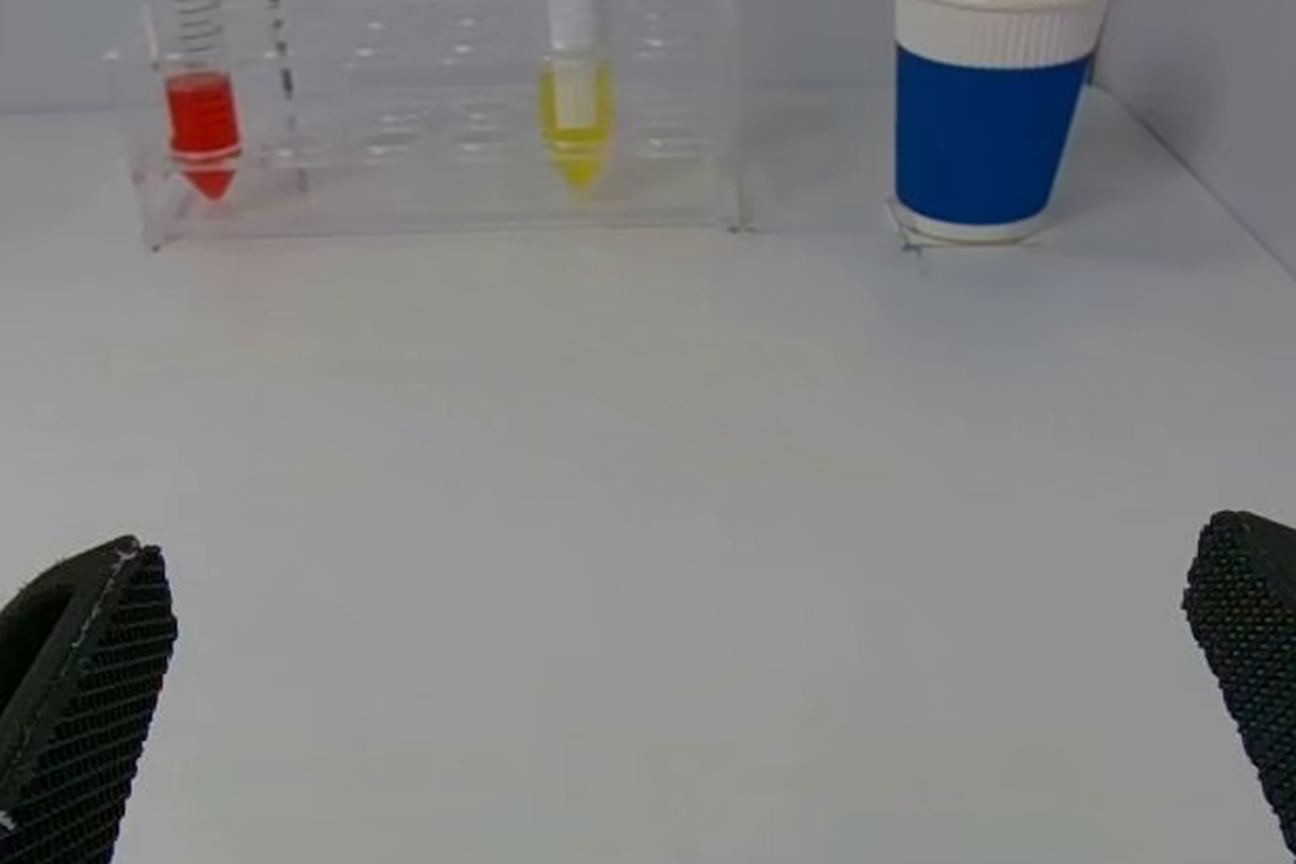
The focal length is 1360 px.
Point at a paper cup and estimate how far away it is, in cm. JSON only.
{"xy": [1006, 103], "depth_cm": 47.8}
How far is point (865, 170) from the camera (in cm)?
58.2
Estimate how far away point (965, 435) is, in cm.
41.3
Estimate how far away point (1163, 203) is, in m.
0.545
